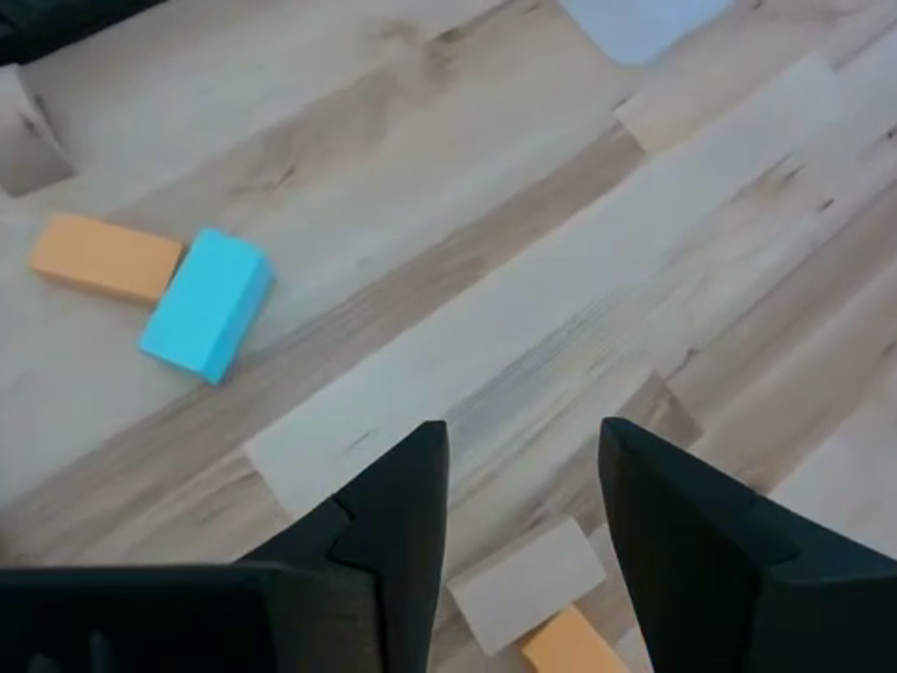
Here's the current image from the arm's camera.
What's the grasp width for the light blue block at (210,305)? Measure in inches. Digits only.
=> 1.4
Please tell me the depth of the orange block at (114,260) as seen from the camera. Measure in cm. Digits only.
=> 27.2
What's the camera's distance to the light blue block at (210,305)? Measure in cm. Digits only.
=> 25.9
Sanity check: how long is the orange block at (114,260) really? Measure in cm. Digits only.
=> 6.0
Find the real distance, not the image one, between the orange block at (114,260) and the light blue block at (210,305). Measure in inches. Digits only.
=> 2.1
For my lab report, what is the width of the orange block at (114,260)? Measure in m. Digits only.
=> 0.032
